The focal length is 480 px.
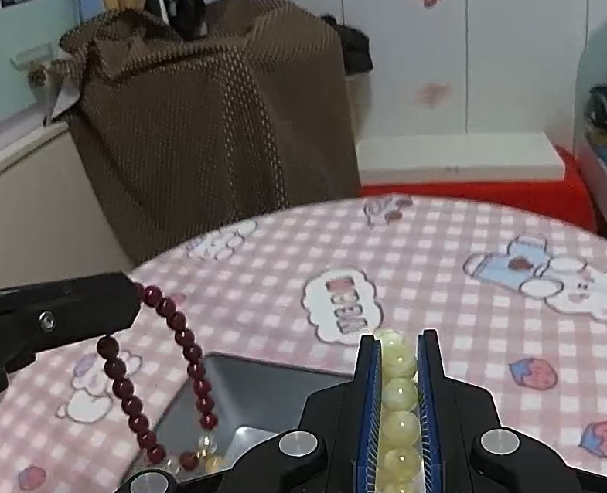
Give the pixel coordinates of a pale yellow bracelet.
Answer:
[400,427]

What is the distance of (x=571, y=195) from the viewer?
119.0cm

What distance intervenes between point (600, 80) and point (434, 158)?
628 mm

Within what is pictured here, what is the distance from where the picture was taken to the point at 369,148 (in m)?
1.549

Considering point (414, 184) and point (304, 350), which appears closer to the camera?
point (304, 350)

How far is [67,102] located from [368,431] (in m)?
1.086

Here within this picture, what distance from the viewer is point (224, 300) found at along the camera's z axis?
0.408 meters

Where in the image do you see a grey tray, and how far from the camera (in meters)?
(250, 389), 0.255 meters

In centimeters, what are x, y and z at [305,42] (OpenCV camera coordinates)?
(-0.9, -46.1, 102.5)

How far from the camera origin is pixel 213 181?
3.061 ft

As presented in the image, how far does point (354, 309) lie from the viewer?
0.367 meters

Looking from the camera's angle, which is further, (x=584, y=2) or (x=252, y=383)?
(x=584, y=2)

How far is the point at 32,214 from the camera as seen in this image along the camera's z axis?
2.870ft

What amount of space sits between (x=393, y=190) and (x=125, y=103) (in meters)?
0.812

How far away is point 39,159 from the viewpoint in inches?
35.04

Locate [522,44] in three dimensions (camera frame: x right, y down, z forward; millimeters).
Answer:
(680, -657, 1322)

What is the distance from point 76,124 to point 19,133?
14.1cm

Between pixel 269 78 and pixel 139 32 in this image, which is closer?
pixel 269 78

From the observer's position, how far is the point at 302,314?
0.374 meters
